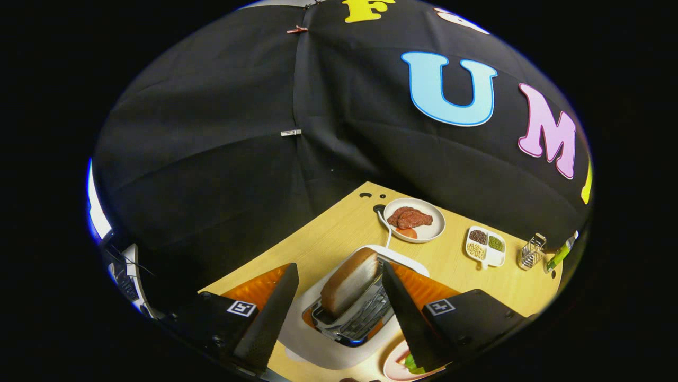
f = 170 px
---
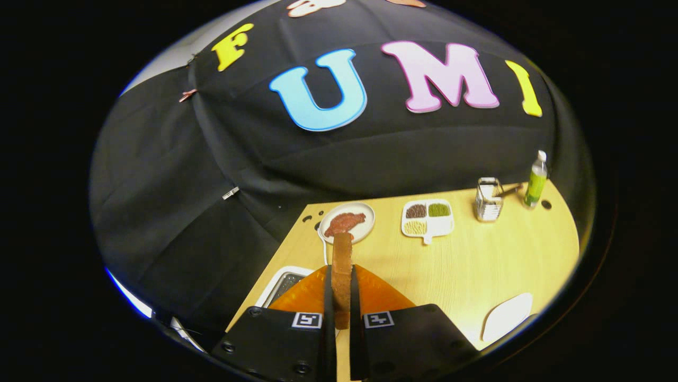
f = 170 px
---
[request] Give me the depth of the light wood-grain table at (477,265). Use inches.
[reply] 11.7
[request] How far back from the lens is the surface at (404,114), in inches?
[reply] 18.7
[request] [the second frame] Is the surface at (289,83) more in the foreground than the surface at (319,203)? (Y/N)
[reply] Y.
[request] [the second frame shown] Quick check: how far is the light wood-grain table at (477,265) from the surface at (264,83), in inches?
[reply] 38.4
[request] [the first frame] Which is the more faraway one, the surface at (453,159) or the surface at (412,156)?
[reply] surface at (412,156)
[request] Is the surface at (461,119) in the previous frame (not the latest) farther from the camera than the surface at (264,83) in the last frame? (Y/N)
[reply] N.
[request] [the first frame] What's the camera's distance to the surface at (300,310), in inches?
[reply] 6.1
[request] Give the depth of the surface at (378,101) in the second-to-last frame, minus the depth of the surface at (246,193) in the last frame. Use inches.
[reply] -10.2
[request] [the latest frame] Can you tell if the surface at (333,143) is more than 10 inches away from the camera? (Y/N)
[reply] Y.
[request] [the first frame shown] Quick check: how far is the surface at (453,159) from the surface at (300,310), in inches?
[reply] 24.9
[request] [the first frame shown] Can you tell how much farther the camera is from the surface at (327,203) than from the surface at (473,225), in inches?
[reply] 17.5
